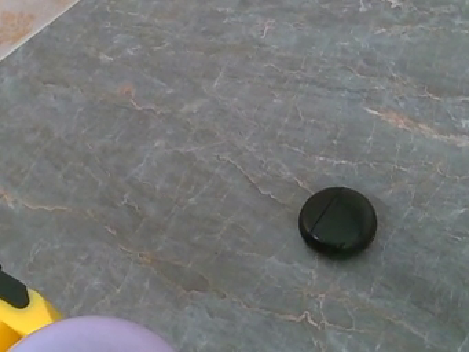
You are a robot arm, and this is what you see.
Q1. To push the black round puck off the farther of the photo's left and right edges, which side of it do I poke, left or right?
A1. right

Q2. If the photo were mistakenly rotated 180 degrees and then flipped left-to-right, which side of centre would the black round puck be on, right or left?
A2. right

